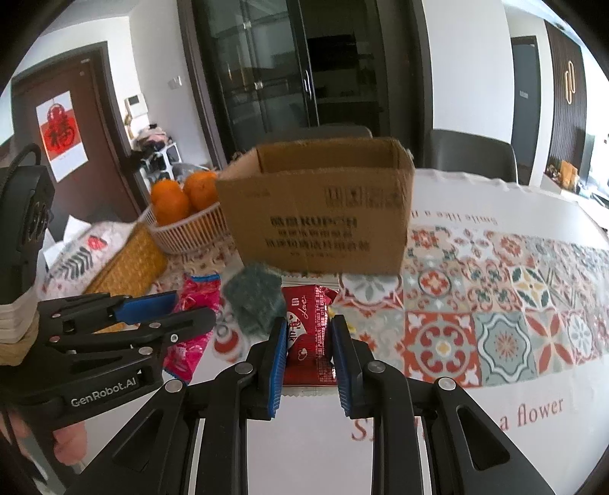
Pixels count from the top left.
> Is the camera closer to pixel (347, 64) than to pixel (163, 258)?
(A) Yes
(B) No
(B) No
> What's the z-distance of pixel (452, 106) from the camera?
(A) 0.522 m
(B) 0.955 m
(B) 0.955 m
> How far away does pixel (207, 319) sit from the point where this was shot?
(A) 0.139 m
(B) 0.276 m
(A) 0.139 m
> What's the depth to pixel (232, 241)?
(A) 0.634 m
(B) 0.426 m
(B) 0.426 m
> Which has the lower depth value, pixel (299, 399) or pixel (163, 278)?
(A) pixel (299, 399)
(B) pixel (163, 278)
(A) pixel (299, 399)
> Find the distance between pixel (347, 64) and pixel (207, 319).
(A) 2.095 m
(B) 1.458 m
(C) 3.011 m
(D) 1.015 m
(A) 2.095 m
